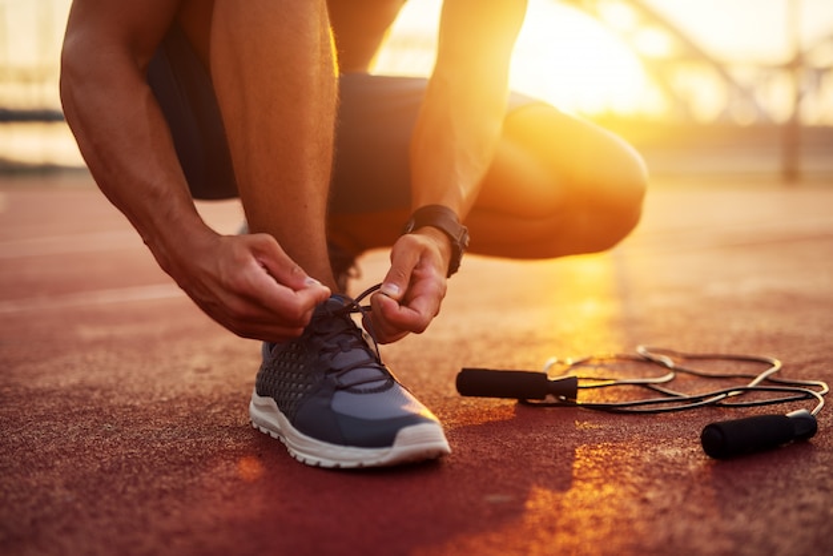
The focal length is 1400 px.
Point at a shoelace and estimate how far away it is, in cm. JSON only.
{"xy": [357, 339], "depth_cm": 139.4}
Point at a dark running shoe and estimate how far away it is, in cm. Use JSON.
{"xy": [339, 397], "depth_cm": 133.7}
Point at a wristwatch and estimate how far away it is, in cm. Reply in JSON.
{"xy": [445, 226], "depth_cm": 145.4}
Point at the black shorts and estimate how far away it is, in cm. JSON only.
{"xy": [355, 132], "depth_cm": 176.3}
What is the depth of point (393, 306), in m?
1.322
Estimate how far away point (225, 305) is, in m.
1.335
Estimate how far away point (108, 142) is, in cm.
140.7
